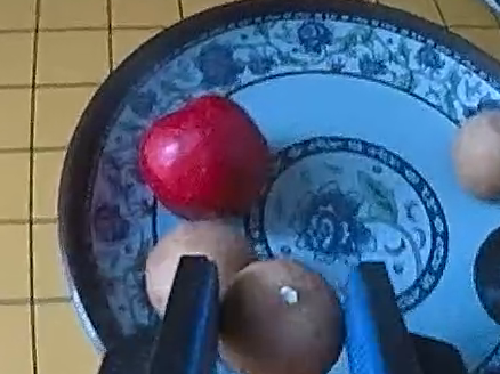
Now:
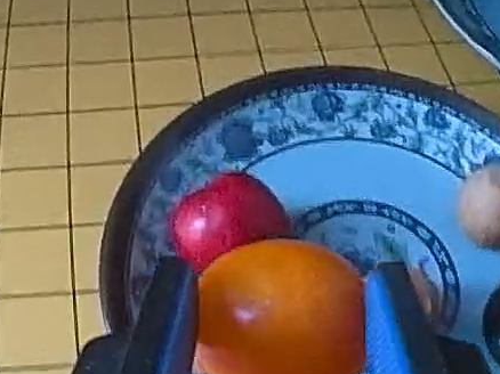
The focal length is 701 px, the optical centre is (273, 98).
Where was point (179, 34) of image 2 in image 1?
out of view
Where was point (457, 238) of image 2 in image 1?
[447, 185]
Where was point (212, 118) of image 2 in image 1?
[191, 41]
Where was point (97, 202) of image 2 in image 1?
[61, 125]
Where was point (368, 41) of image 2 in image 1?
out of view
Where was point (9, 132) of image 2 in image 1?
out of view
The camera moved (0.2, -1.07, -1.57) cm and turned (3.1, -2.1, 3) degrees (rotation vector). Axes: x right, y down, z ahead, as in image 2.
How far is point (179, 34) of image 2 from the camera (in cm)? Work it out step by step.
Match in image 1: out of view, so can't triangulate
Depth by eye ≈ 26.2 cm
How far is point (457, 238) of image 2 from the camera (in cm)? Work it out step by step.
Match in image 1: (447, 185)
Lens distortion: too large to triangulate
Depth by eye ≈ 21.1 cm
